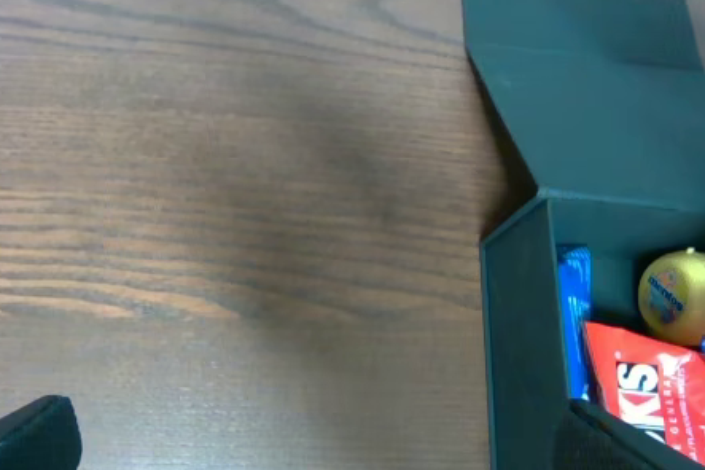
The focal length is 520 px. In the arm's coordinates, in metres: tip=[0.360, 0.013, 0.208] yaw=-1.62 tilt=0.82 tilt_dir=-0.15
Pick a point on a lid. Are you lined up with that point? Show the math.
Lid: at (630, 129)
Spot straight below the gripper: (268, 432)
Offset right in the image ~ 0.225 m
Offset up in the image ~ 0.185 m
Image right, in the arm's axes = (cos(yaw), sin(yaw)) = (cos(-1.62), sin(-1.62)) = (-0.049, -0.999)
Image up, in the arm's axes = (-sin(yaw), cos(yaw)) = (0.999, -0.049)
Move = offset right * image right + offset up * image up = 0.225 * (-0.049, -0.999) + 0.185 * (0.999, -0.049) = (0.174, -0.234) m
New position = tip + move = (0.360, 0.013) + (0.174, -0.234) = (0.534, -0.221) m
Length of the move = sqrt(0.174**2 + (-0.234)**2) = 0.292 m
Lined up (within 0.02 m)? 0.292 >= 0.02, so no
